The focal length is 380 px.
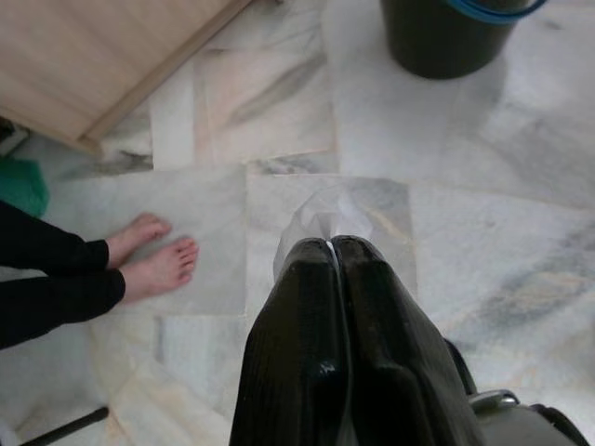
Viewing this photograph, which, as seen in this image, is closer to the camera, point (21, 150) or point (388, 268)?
point (388, 268)

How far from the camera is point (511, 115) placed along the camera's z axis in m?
0.686

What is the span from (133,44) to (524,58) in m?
0.743

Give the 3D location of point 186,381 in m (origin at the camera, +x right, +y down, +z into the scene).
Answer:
(-0.231, 0.325, 0.761)

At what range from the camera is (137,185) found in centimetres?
86.9

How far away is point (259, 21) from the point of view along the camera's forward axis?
0.872 metres

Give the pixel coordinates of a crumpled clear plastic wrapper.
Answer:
(322, 215)

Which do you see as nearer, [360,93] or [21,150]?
[360,93]

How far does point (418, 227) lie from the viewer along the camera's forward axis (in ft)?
2.246

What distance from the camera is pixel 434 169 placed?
2.296 ft

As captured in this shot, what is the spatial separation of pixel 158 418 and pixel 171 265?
1.023ft

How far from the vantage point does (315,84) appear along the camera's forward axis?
0.809 m

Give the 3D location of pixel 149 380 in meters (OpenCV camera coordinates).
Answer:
(-0.317, 0.335, 0.788)

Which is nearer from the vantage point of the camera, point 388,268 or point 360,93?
point 388,268

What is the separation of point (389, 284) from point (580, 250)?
0.699 m

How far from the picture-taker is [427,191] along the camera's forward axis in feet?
2.278

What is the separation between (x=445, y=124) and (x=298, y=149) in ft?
0.944

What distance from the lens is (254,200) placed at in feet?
2.585
